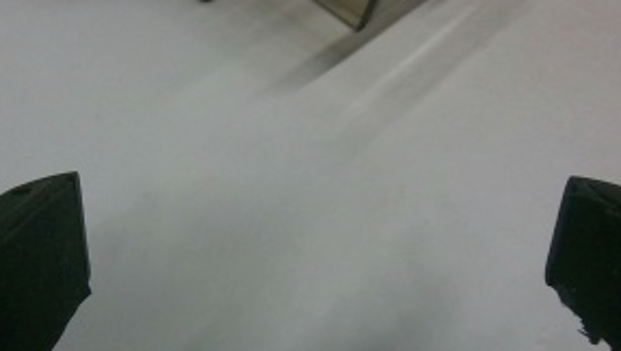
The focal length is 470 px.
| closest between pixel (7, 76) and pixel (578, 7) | Pixel (7, 76) |
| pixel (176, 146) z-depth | 16.4 cm |
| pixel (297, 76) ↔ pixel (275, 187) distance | 5.8 cm |
